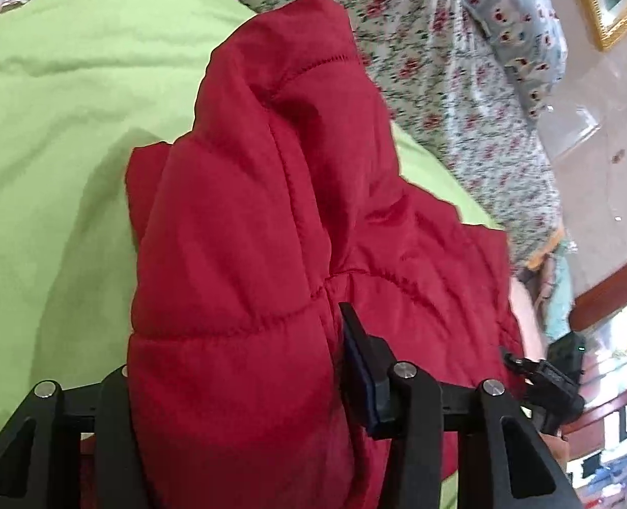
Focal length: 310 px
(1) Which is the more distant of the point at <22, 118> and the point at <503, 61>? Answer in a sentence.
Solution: When the point at <22, 118> and the point at <503, 61> are compared by camera distance, the farther is the point at <503, 61>.
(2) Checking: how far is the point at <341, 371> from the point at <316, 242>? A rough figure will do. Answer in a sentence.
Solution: The real-world distance between the point at <341, 371> and the point at <316, 242> is approximately 5 centimetres.
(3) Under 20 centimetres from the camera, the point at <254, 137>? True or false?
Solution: true
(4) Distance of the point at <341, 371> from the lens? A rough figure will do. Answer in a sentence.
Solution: The estimated depth of the point at <341, 371> from the camera is 10 centimetres.
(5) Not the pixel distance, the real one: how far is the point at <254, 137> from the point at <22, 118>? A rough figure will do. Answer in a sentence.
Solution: The distance separating the point at <254, 137> and the point at <22, 118> is roughly 18 centimetres.
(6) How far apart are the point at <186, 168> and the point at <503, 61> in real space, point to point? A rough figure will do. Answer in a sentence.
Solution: The distance from the point at <186, 168> to the point at <503, 61> is 79 centimetres.
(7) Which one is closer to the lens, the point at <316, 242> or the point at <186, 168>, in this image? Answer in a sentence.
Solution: The point at <316, 242> and the point at <186, 168> differ in depth, and the closer of them is the point at <186, 168>.
